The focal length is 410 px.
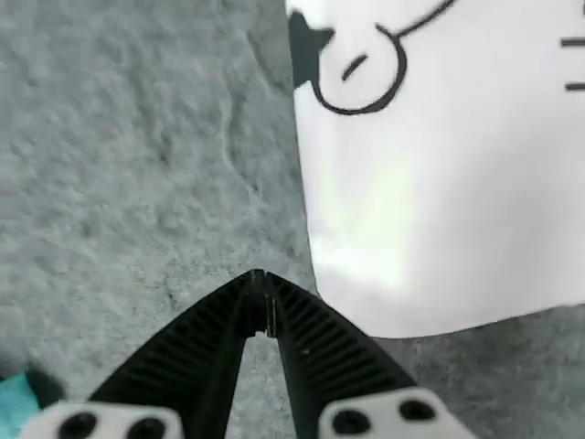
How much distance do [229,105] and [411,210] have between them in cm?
7.8

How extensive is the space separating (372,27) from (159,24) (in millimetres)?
69

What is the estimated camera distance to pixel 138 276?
6.60 inches

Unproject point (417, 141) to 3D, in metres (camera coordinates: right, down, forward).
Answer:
(0.048, -0.026, 0.149)

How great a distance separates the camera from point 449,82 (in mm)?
141

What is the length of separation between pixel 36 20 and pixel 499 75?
15.4 centimetres

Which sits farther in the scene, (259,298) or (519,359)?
(519,359)

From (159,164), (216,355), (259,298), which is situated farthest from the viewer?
(159,164)

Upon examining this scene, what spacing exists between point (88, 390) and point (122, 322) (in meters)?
0.042

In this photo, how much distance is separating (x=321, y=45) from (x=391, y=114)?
34mm

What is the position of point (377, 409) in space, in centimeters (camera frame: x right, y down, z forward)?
(1.7, 3.5, 7.5)

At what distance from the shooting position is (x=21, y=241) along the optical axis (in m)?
0.163

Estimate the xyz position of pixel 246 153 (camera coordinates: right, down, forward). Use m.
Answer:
(-0.013, -0.022, 0.151)

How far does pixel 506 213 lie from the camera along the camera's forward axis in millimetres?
159

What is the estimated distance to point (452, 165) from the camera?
0.499 ft

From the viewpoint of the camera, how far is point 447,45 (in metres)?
0.137

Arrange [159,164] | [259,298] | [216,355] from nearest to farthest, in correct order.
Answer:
[216,355]
[259,298]
[159,164]

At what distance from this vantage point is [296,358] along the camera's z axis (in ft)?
0.302

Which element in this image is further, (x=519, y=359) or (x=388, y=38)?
(x=519, y=359)

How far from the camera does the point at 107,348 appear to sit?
0.180 metres

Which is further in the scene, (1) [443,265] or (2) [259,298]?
(1) [443,265]

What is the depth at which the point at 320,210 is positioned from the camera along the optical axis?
159 millimetres

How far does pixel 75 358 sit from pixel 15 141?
0.095 metres
